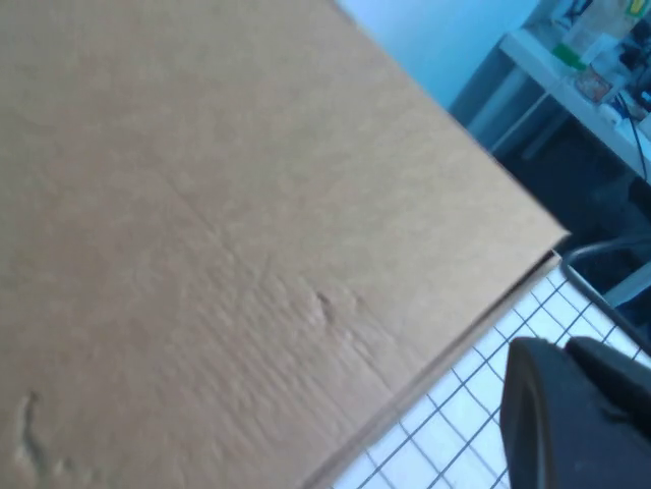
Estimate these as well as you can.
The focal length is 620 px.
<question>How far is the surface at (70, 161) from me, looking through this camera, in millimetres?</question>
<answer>186 millimetres</answer>
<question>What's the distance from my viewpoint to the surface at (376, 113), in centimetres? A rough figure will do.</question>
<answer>27 centimetres</answer>
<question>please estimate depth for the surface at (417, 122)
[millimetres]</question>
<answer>284 millimetres</answer>
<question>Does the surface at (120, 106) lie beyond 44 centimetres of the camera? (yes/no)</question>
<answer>no</answer>
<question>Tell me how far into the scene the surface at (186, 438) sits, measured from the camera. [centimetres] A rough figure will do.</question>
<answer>16 centimetres</answer>
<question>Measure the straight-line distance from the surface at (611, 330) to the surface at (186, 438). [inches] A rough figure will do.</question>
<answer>27 inches</answer>
